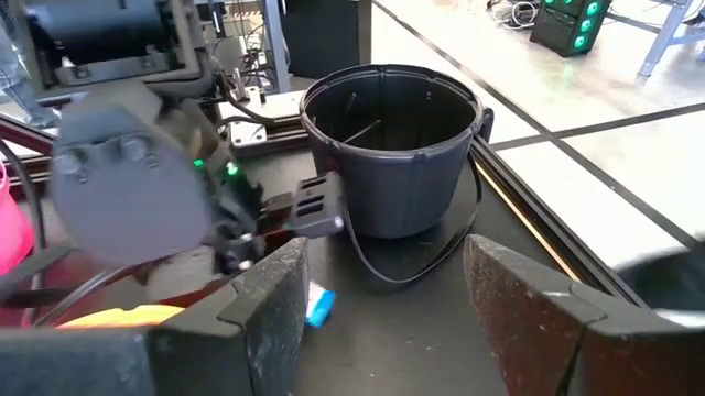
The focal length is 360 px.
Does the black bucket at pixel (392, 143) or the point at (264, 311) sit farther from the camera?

black bucket at pixel (392, 143)

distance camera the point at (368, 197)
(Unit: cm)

32.7

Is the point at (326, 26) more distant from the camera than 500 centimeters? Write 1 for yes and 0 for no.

0

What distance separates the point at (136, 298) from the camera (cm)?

34.9

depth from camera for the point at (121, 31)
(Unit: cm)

17.3

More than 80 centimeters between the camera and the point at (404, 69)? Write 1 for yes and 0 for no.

0

